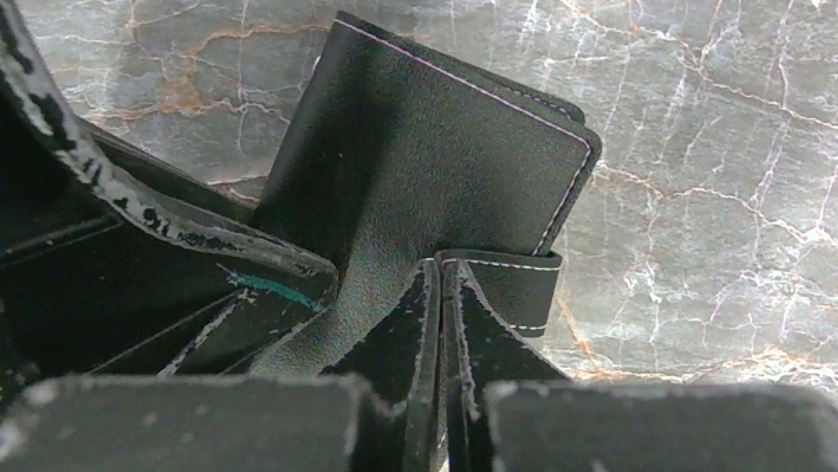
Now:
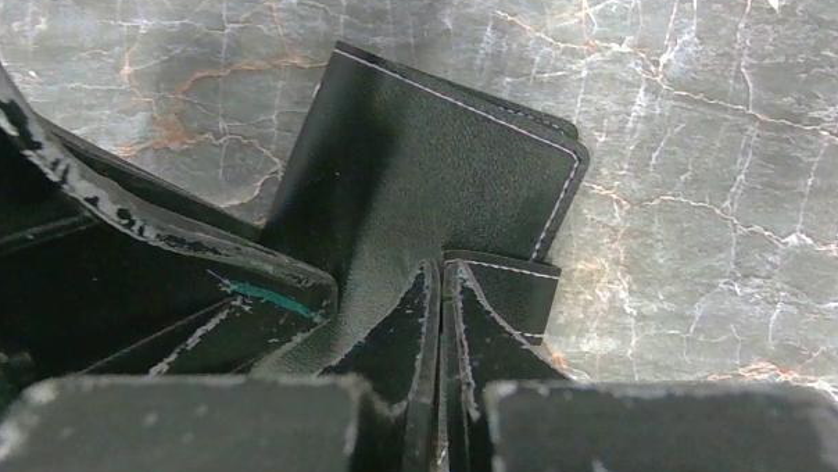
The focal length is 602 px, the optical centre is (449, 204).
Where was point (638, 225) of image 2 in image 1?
[669, 215]
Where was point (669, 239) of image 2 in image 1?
[697, 230]
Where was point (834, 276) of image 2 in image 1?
out of view
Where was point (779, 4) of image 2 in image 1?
[819, 2]
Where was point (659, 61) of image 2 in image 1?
[701, 52]
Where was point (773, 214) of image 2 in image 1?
[796, 209]
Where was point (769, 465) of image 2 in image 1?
on the gripper
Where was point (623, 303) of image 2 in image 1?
[649, 290]
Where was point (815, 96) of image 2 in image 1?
out of view
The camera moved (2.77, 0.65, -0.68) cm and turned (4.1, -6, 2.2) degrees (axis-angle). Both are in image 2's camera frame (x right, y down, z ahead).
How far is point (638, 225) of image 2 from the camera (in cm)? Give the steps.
In image 1: (669, 215)
Lens distortion: small
Corrected for the turn = (669, 215) rotated by (-4.1, 6, -2.2) degrees = (746, 250)
Shift in x = 746 - 638 = 108 px
Pixels from centre = 746 - 449 = 297 px
Depth = (focal length * move right - pixels from centre * move ahead) / shift = (602 * 2.77 - 297 * (-0.68)) / 108 = (1667.54 - (-201.96)) / 108 = 1869.5 / 108 = 17.3 cm
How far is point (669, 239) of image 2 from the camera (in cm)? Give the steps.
In image 1: (697, 230)
Lens distortion: small
Corrected for the turn = (697, 230) rotated by (-4.1, 6, -2.2) degrees = (778, 264)
Shift in x = 778 - 669 = 109 px
Pixels from centre = 778 - 449 = 329 px
Depth = (focal length * move right - pixels from centre * move ahead) / shift = (602 * 2.77 - 329 * (-0.68)) / 109 = (1667.54 - (-223.72)) / 109 = 1891.26 / 109 = 17.4 cm
